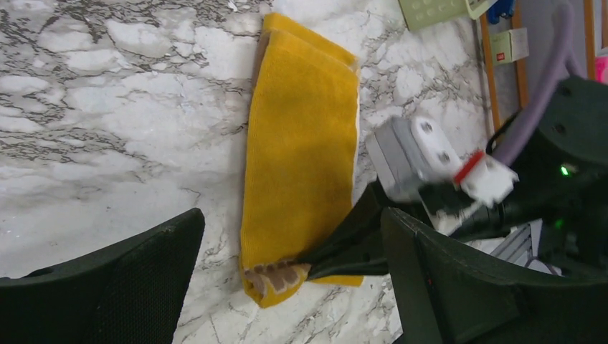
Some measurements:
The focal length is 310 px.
Query: length the towel near [302, 136] please
(Unit: centimetres) Leave out the unit.
Result: 23.9
Query: Let me know the depth of the basket near [421, 16]. (Unit: centimetres) Leave out the unit.
Result: 40.2
Query: Let me know the depth of the towel near [302, 136]. (Unit: centimetres) Leave out the unit.
Result: 28.9
Query: Measure the straight-line distance from the basket near [421, 16] to the towel near [302, 136]. (Unit: centimetres) Leave out the unit.
Result: 25.6
